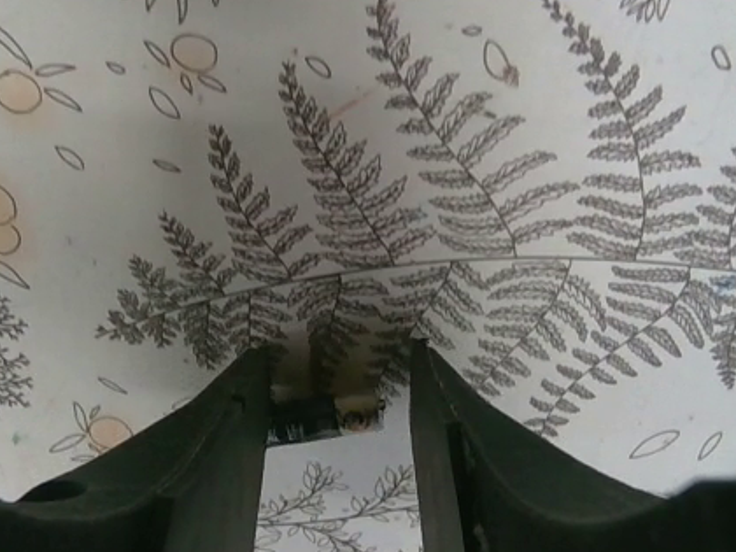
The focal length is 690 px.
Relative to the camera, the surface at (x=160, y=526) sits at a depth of 6 centimetres.
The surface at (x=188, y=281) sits 14 centimetres from the camera.
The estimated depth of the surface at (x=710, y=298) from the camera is 15 centimetres.
